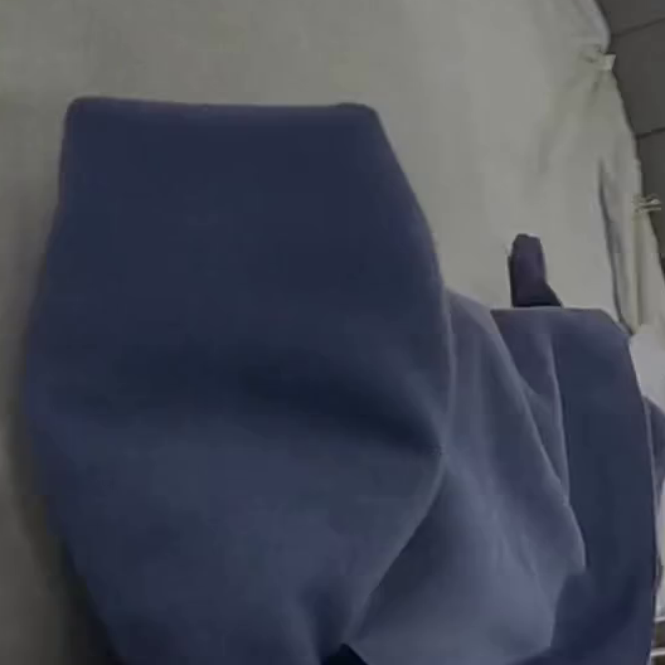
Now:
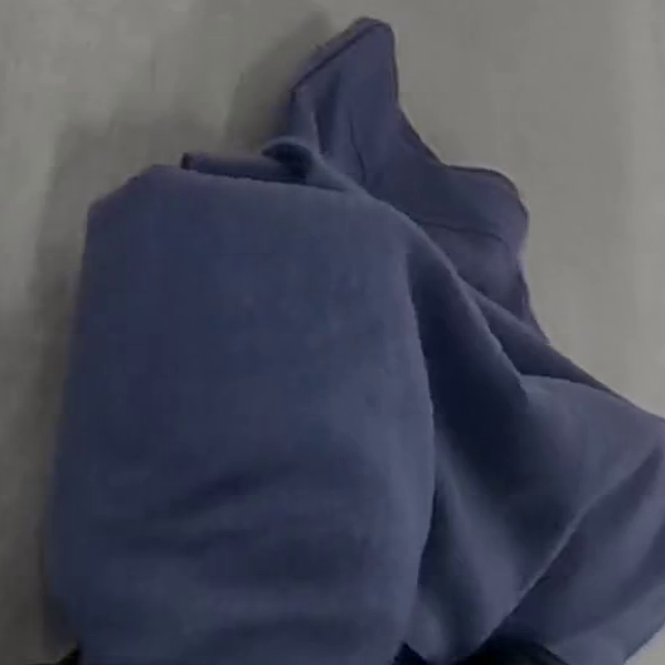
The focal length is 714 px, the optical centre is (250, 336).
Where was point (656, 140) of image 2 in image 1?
[431, 4]
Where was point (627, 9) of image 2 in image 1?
out of view
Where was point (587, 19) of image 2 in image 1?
out of view
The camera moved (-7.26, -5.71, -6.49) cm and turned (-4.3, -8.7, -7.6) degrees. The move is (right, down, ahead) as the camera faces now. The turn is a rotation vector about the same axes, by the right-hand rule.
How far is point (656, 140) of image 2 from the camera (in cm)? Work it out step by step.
In image 1: (431, 4)
Lens distortion: too large to triangulate
Depth by eye ≈ 34.9 cm
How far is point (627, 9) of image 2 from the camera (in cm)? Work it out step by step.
In image 1: out of view, so can't triangulate
Depth by eye ≈ 32.9 cm
